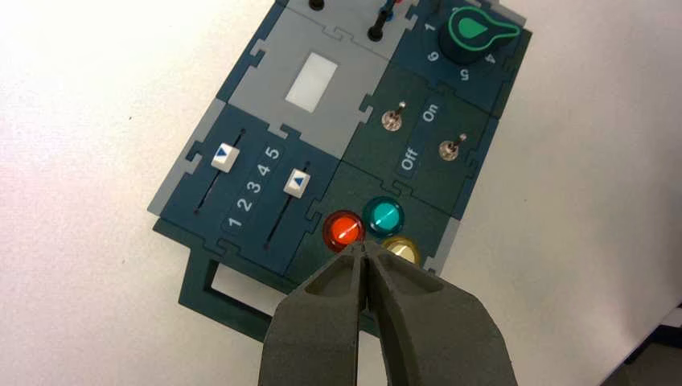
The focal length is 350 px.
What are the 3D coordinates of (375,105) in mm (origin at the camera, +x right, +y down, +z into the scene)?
(29, -74, 290)

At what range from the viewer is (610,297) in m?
0.39

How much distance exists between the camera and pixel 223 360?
320 mm

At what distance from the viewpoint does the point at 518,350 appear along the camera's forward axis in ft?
1.19

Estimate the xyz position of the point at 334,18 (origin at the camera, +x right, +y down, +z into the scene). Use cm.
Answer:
(-0.4, -15.1, 29.8)

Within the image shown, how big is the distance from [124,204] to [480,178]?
36.9cm

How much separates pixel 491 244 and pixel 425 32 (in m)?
0.23

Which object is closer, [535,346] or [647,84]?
[535,346]

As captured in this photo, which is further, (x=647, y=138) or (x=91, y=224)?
(x=647, y=138)

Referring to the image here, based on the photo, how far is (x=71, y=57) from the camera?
345 mm

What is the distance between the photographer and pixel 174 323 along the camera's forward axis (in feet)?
1.05

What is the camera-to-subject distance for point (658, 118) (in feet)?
1.45

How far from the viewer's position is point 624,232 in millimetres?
406

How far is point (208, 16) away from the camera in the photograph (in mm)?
374

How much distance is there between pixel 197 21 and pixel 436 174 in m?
0.30

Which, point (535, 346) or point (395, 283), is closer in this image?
point (395, 283)

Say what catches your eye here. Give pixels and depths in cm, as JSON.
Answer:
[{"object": "buttons", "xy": [387, 215], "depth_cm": 26.6}]

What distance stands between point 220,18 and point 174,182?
0.714ft
